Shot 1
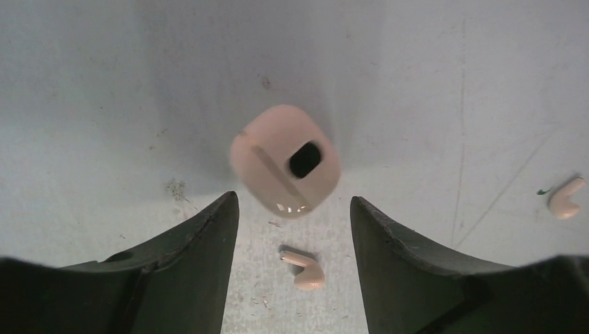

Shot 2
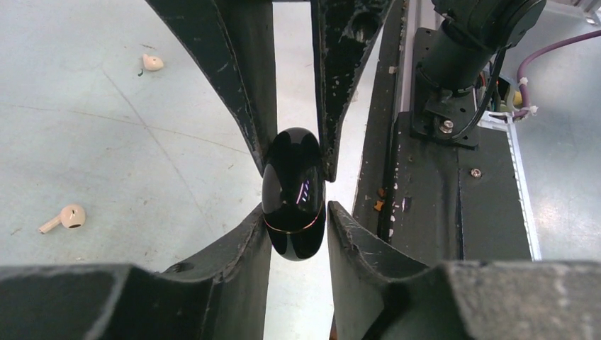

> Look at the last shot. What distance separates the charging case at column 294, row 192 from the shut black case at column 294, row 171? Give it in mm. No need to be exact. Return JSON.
{"answer_mm": 9}
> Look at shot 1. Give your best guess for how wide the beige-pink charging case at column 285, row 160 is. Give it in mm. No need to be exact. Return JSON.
{"answer_mm": 45}
